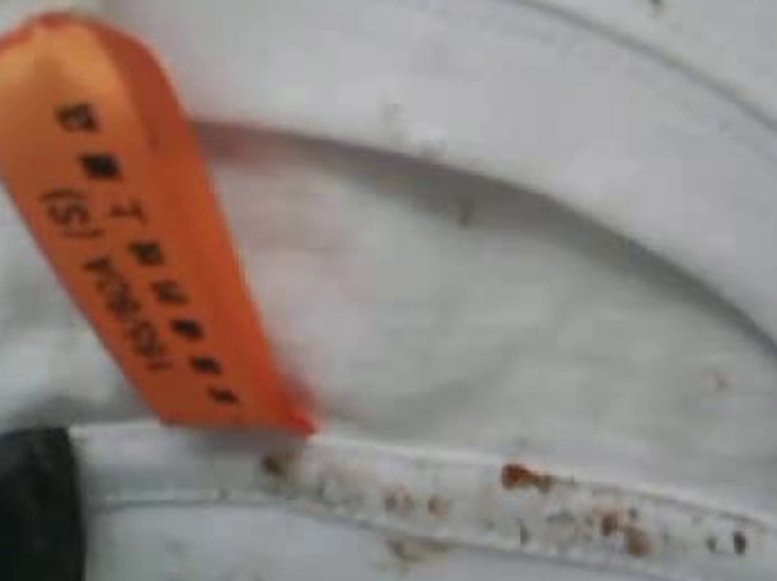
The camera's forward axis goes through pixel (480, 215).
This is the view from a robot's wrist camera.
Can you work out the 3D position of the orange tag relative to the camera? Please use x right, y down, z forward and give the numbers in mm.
(-33, -6, 95)
